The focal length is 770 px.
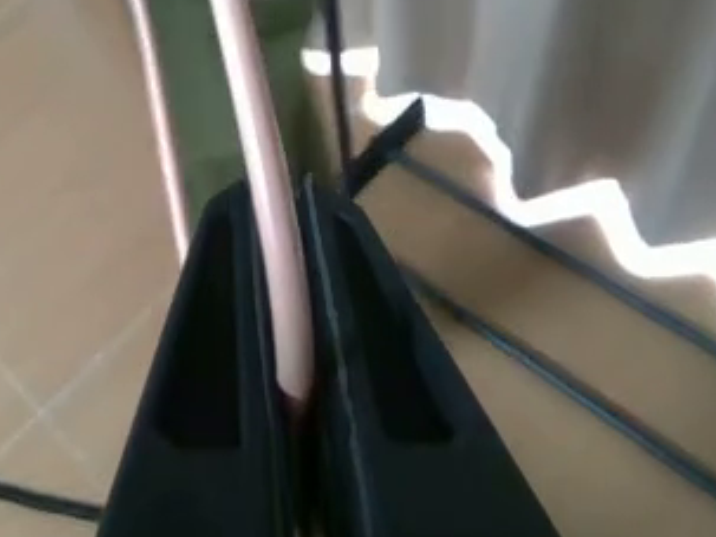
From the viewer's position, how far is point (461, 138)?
1331mm

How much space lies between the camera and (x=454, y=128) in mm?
1339

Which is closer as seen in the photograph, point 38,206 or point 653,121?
point 653,121

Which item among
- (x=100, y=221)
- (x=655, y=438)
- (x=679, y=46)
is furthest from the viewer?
(x=100, y=221)

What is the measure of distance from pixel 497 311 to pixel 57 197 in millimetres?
797

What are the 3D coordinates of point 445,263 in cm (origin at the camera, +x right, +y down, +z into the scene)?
(13.1, -0.7, 122.3)

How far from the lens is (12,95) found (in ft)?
4.911

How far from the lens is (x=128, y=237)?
1.308 metres

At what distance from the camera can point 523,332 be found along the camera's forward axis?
3.802 ft

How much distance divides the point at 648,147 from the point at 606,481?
0.425m

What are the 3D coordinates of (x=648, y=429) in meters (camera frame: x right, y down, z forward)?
(0.368, 0.206, 1.075)

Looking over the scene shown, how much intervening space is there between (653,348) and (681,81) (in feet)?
1.269

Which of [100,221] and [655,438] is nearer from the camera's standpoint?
[655,438]

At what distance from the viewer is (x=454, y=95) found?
131.1 cm

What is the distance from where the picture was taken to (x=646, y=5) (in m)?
0.900

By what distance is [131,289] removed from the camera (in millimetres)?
1258

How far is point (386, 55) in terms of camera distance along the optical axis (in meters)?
1.250

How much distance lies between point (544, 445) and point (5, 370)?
0.832m

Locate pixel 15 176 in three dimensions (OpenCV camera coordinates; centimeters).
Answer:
(-65.4, -17.6, 139.9)

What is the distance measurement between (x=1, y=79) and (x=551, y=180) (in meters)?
1.113

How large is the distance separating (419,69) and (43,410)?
81.3 cm

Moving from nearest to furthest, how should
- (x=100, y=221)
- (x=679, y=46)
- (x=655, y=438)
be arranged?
(x=679, y=46), (x=655, y=438), (x=100, y=221)

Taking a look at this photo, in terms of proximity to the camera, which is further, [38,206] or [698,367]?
[38,206]
